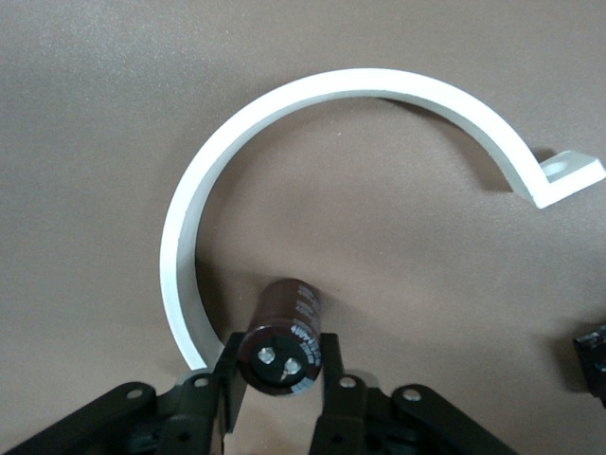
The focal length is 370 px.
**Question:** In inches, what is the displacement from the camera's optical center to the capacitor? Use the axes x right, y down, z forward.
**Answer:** (-0.3, 1.4, 5.1)

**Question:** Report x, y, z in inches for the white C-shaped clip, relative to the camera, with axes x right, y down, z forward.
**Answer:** (-1.7, -0.4, 5.8)

